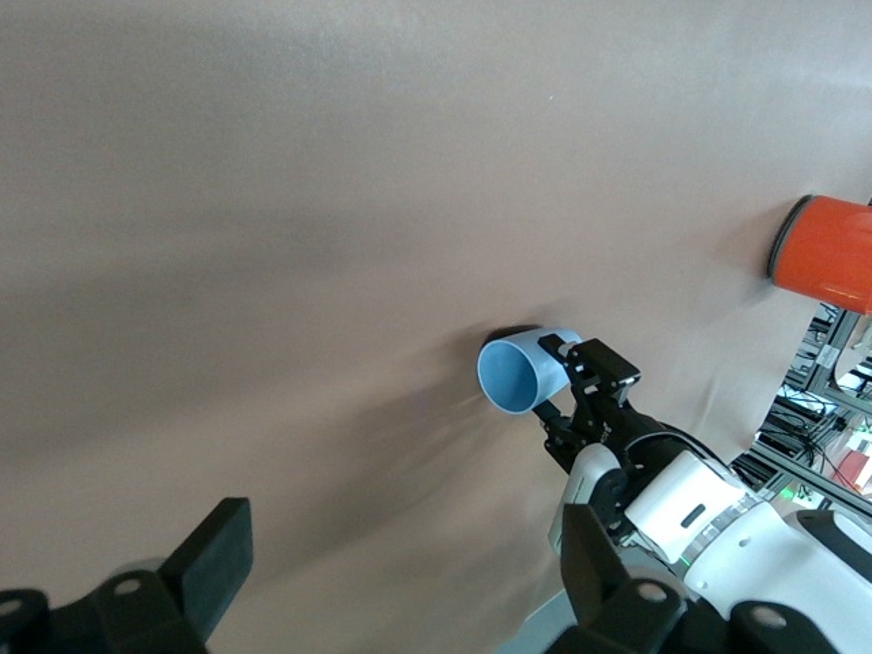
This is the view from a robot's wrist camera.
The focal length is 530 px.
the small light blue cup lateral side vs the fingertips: right
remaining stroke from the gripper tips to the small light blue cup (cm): 39.0
